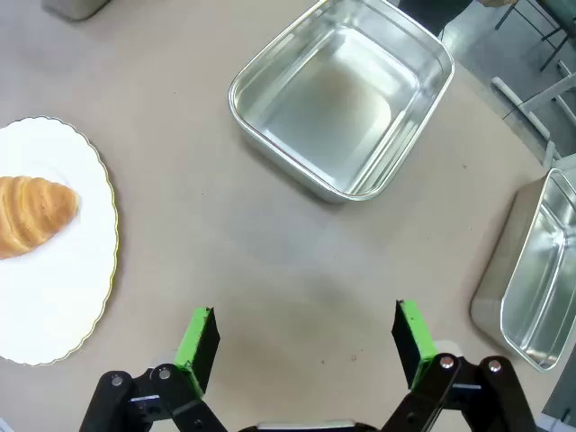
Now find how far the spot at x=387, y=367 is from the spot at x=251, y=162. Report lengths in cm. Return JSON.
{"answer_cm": 20.7}

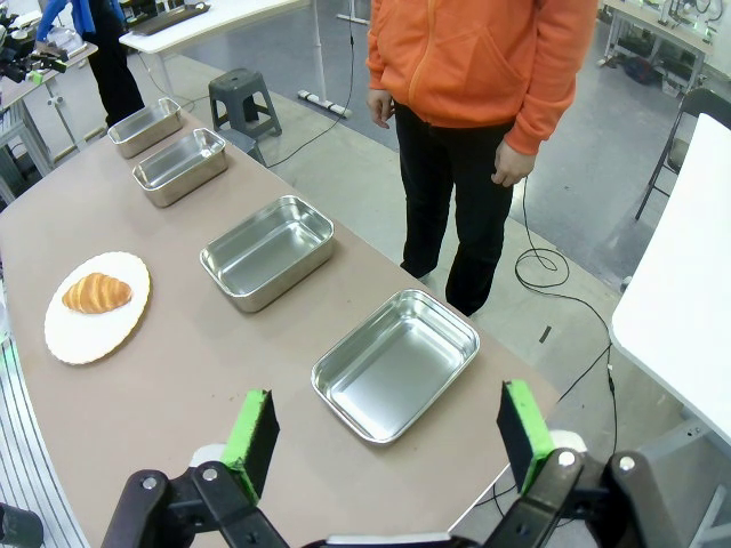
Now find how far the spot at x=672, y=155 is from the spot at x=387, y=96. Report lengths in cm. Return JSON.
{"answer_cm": 149.6}

